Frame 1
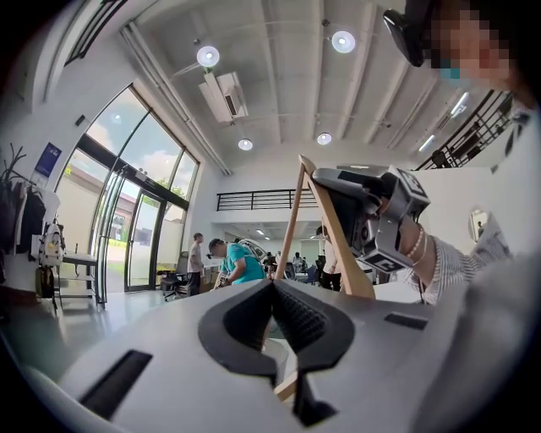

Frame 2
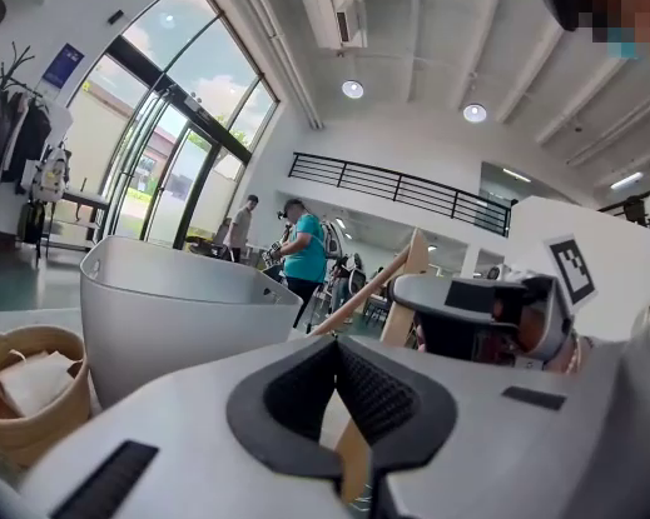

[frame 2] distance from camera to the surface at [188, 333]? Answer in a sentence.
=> The surface at [188, 333] appears at a camera distance of 0.7 feet.
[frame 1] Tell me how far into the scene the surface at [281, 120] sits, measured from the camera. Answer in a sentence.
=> The scene depth at the surface at [281, 120] is 14.7 feet.
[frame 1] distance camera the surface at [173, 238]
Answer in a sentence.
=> The camera sees the surface at [173, 238] at a depth of 10.8 feet.
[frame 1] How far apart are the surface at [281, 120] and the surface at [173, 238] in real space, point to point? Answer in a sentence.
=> The surface at [281, 120] and the surface at [173, 238] sit about 18.9 feet from each other.
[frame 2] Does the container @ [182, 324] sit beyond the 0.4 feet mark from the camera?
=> yes
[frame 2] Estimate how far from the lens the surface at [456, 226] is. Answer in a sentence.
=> Measured from the camera, the surface at [456, 226] is 12.6 feet away.
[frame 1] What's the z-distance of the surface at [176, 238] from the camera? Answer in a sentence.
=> The distance between the camera and the surface at [176, 238] comes out to 11.1 feet.
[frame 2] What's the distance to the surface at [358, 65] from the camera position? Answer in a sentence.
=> Measured from the camera, the surface at [358, 65] is 11.2 feet away.
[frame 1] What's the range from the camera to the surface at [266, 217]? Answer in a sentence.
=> The z-distance from the camera to the surface at [266, 217] is 15.1 feet.
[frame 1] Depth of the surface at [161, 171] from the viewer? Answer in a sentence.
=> The distance between the lens and the surface at [161, 171] is 9.4 feet.
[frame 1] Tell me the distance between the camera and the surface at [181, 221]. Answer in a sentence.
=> Seen from the camera, the surface at [181, 221] lies at a depth of 12.0 feet.
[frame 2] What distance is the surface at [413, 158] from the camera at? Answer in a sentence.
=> As far as I can tell, the surface at [413, 158] is 14.1 feet from the camera.
